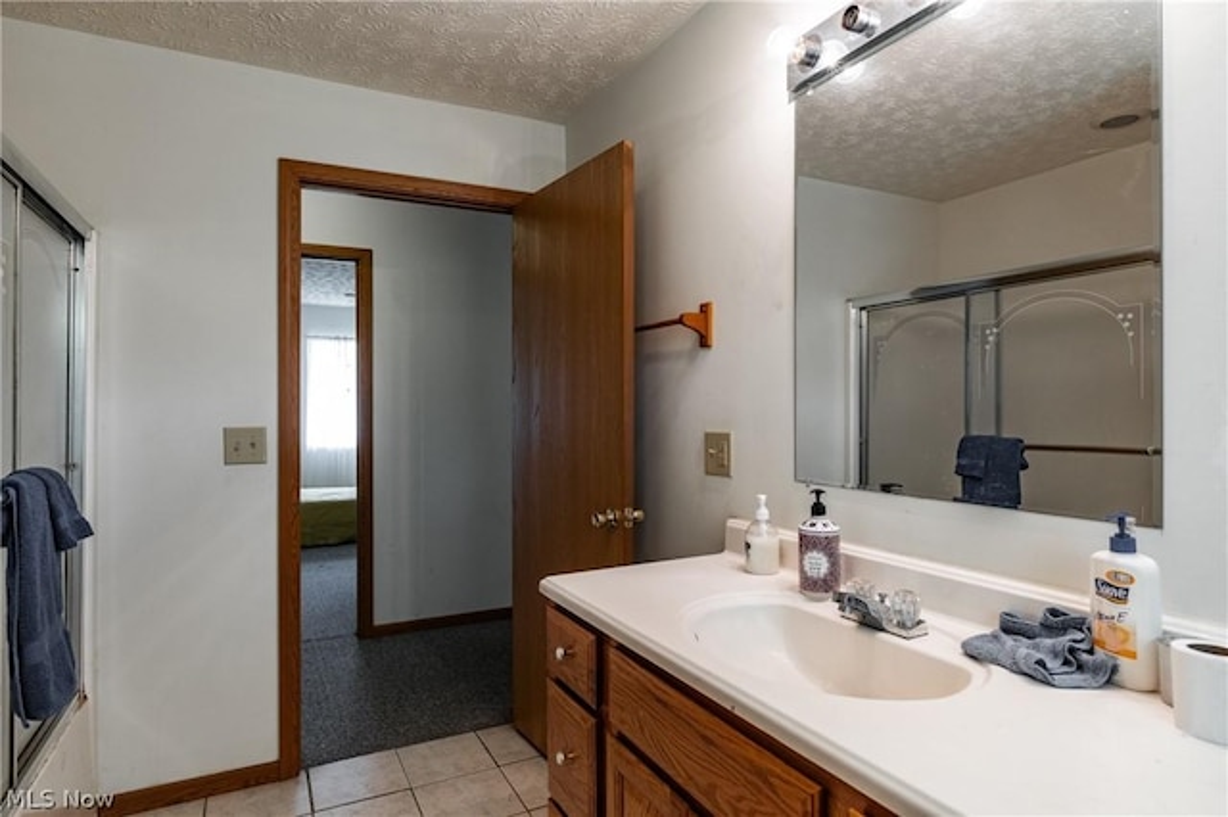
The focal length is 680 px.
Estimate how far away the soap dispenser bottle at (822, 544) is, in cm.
129.4
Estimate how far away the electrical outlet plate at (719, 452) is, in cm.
181.0
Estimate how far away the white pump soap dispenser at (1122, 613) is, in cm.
87.6
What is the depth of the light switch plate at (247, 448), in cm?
217.4
